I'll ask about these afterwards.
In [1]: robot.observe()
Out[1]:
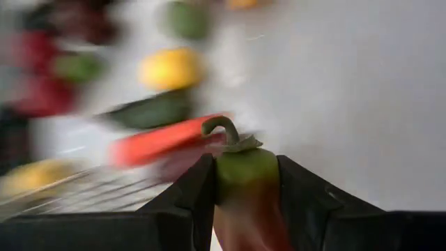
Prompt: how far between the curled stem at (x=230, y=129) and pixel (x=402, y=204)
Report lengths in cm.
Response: approximately 19 cm

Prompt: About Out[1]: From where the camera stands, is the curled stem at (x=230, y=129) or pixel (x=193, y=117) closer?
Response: the curled stem at (x=230, y=129)

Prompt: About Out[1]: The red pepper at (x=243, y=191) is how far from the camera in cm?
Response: approximately 9 cm

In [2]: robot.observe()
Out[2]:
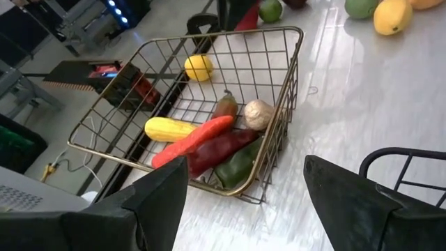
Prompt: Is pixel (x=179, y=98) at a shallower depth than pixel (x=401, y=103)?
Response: no

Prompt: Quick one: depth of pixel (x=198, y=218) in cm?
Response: approximately 31 cm

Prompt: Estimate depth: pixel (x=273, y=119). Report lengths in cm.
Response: approximately 21 cm

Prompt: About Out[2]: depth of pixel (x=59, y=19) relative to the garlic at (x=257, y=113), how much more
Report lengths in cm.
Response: approximately 255 cm

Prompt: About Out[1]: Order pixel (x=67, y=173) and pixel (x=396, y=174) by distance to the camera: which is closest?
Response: pixel (x=396, y=174)

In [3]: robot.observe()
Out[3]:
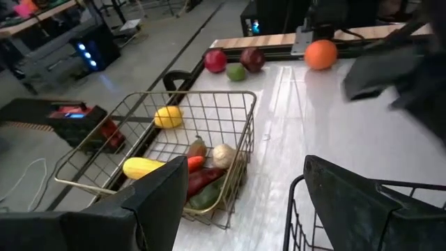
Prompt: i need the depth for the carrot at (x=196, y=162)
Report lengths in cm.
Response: approximately 39 cm

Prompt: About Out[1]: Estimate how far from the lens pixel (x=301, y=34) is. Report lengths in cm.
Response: approximately 26 cm

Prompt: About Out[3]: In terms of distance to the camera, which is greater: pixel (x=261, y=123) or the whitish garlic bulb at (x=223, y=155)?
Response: pixel (x=261, y=123)

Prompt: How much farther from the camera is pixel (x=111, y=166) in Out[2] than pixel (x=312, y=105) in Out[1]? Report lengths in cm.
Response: 147 cm

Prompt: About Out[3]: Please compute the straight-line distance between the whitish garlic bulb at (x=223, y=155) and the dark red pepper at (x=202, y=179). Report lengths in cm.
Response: approximately 6 cm

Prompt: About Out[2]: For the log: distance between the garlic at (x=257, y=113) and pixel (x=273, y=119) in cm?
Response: approximately 11 cm

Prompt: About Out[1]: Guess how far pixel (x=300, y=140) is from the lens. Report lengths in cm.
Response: approximately 24 cm

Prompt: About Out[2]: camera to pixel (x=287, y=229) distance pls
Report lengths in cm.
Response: approximately 26 cm

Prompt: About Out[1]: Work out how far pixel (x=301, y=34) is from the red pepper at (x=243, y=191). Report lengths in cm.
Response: approximately 23 cm

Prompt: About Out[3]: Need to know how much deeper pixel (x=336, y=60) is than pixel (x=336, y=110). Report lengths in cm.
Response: approximately 13 cm

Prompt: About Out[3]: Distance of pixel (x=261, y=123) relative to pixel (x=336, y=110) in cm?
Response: approximately 16 cm

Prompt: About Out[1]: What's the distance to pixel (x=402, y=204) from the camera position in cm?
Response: approximately 20 cm

